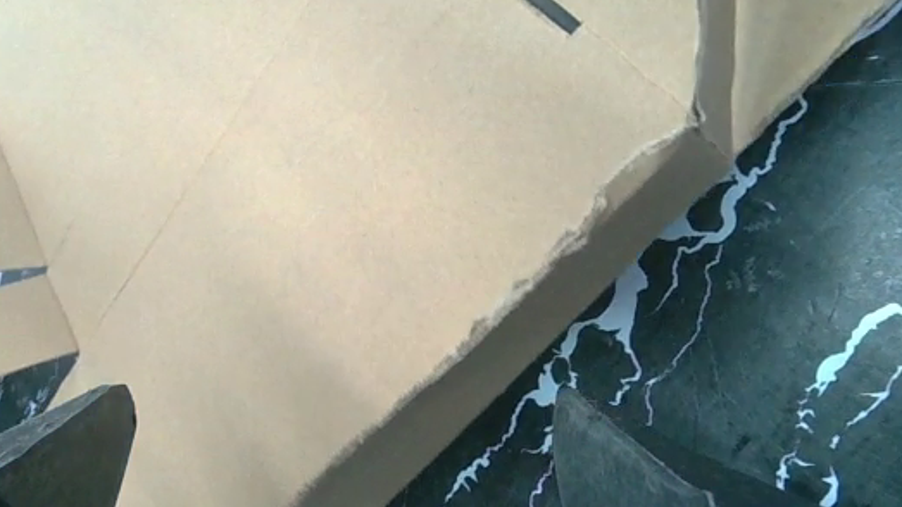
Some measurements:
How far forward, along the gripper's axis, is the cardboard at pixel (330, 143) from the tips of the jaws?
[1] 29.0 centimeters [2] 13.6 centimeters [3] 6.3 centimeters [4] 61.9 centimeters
[2] 13.6 centimeters
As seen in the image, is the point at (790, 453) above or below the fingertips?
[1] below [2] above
[1] below
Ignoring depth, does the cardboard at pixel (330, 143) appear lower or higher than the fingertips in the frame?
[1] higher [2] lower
[1] higher
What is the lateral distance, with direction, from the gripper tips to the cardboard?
left by 0.7 centimeters
